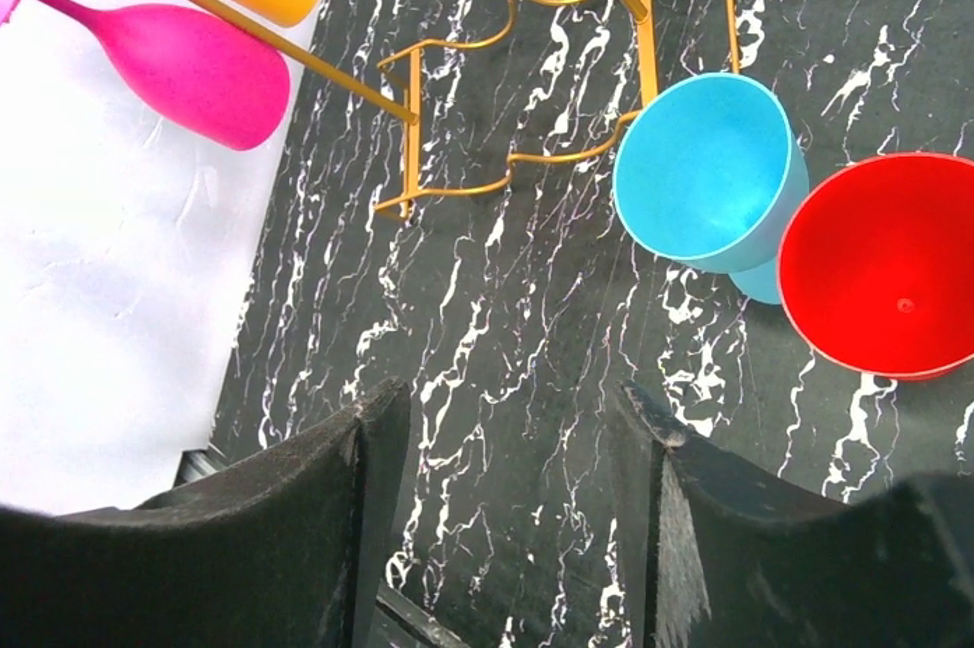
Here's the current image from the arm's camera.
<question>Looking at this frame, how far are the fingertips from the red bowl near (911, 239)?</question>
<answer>226 mm</answer>
